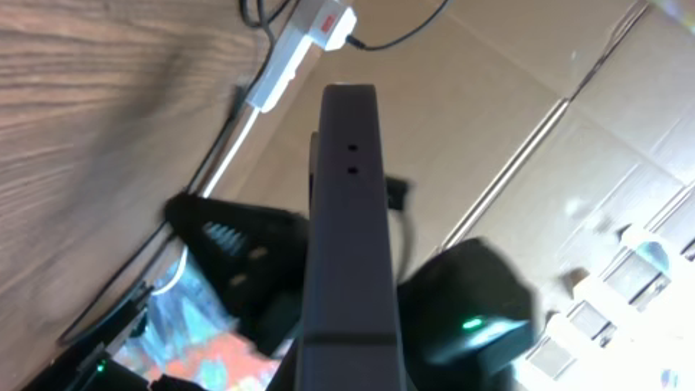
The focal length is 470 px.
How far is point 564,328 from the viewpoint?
1.050 metres

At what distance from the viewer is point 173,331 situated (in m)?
1.155

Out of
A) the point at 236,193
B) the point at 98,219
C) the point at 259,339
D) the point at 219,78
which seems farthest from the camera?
the point at 236,193

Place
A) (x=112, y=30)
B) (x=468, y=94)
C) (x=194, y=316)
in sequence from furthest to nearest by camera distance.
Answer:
1. (x=194, y=316)
2. (x=468, y=94)
3. (x=112, y=30)

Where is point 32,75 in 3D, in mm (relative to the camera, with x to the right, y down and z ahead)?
(-124, -47, 182)

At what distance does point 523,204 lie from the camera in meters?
0.965

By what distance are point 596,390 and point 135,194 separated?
1.141 m

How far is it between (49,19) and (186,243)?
0.148 m

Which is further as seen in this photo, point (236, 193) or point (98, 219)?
point (236, 193)

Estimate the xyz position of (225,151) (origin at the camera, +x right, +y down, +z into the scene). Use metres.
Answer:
(-0.154, -0.055, 0.588)

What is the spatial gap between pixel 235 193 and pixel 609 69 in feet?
2.503

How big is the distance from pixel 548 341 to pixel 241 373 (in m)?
0.745

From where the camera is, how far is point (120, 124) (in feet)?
0.915

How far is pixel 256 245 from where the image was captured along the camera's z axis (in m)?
0.281

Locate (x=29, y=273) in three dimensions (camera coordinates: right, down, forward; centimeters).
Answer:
(-19.7, 4.9, 28.9)

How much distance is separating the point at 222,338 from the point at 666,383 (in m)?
1.055

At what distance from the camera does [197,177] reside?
52.9 centimetres

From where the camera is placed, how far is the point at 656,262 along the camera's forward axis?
3.199ft

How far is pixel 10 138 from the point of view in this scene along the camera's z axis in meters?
0.193

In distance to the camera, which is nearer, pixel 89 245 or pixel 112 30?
pixel 112 30

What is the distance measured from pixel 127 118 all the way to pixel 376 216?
245 mm

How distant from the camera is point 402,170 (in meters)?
0.963

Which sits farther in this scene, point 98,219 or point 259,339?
point 98,219
